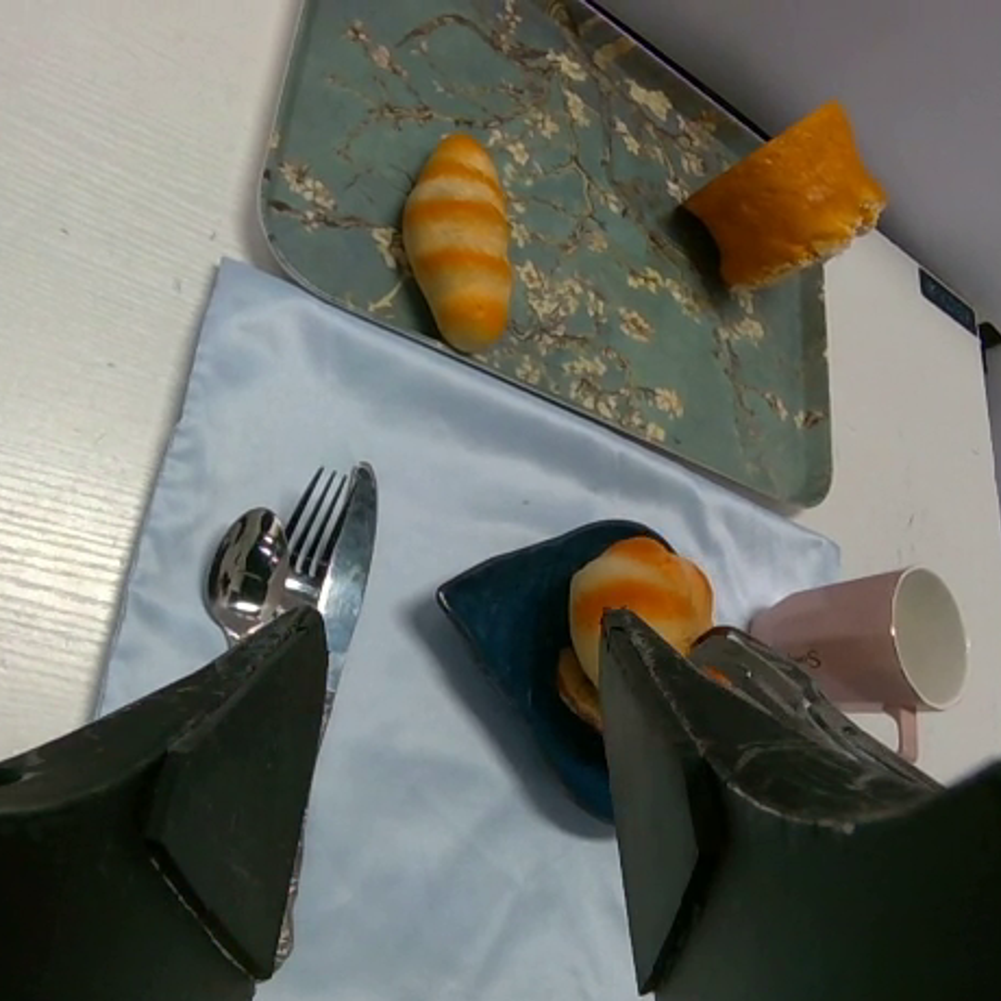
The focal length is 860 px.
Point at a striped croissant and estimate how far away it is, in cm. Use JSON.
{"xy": [455, 229], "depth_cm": 43.6}
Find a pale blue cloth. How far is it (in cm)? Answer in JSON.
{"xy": [460, 897], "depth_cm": 39.9}
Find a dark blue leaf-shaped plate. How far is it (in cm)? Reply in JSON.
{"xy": [510, 608], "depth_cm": 41.6}
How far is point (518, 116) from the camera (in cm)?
53.7
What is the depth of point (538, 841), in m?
0.43
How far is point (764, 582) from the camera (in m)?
0.58
